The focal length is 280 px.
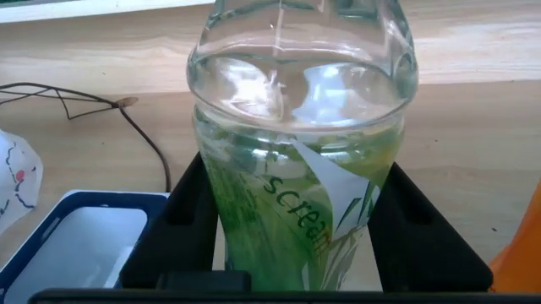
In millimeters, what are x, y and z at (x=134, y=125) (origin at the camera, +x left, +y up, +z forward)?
(213, 42, 431)

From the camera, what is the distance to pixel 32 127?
0.485 metres

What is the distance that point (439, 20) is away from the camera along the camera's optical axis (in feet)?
1.280

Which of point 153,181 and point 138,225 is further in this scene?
point 153,181

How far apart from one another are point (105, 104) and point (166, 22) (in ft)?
0.670

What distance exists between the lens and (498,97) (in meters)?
0.394

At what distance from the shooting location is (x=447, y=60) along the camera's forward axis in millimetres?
423

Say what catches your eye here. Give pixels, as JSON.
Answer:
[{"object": "bottle", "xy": [301, 169]}]

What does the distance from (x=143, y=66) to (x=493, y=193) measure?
566mm

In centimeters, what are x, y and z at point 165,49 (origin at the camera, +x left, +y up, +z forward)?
(19.0, 18.7, 49.8)

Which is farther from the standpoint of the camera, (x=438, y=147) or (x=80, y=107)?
(x=80, y=107)

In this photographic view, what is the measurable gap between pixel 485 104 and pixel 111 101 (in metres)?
0.639

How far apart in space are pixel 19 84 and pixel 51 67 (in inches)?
2.66

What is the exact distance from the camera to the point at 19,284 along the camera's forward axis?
15.0 centimetres

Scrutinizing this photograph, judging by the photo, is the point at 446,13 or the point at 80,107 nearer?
the point at 446,13

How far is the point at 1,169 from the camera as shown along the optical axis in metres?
0.256

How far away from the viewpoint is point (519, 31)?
38.7cm

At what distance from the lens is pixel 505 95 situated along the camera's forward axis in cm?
39.6
